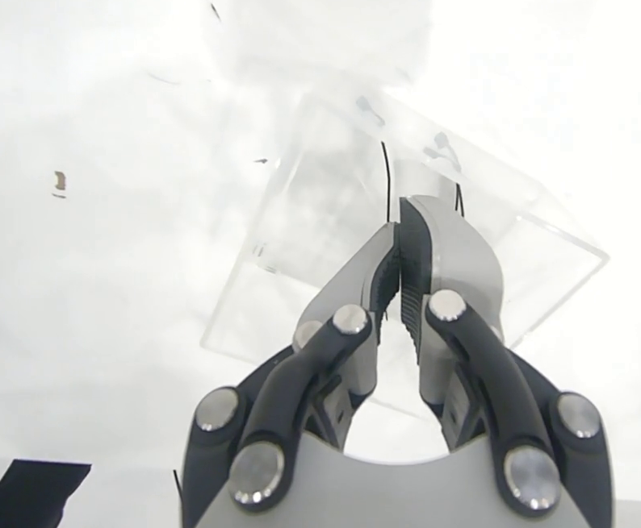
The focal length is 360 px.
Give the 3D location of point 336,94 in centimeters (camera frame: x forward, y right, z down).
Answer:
(11.3, 0.5, -5.6)

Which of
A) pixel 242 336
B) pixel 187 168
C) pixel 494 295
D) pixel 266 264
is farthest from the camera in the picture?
pixel 242 336

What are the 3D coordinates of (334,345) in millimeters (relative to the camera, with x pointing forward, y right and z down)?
(80, 4, 17)

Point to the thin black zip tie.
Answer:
[388, 181]

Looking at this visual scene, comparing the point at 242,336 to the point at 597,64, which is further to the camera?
the point at 242,336

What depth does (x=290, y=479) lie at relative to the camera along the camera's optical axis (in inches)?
2.47

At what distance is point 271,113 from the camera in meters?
0.122

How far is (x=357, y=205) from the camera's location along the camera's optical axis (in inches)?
5.39

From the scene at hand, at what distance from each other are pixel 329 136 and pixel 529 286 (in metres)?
0.107

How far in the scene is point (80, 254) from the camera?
17.6 centimetres

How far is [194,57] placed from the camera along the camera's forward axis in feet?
0.380

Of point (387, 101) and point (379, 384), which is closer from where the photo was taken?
point (387, 101)

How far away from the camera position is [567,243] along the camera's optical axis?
0.425 feet

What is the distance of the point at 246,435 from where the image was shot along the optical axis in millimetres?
69

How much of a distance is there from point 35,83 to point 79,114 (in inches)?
0.55

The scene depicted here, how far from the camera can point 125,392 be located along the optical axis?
0.234 m

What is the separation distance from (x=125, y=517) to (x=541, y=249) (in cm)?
239.3

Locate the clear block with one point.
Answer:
(310,199)

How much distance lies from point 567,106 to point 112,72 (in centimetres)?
14.8
